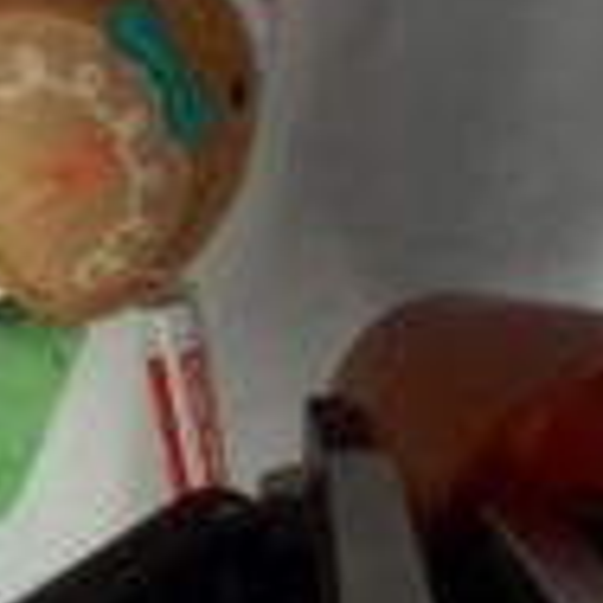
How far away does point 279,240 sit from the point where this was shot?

approx. 25 cm

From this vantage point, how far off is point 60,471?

approx. 26 cm

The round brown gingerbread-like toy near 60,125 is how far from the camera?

approx. 16 cm

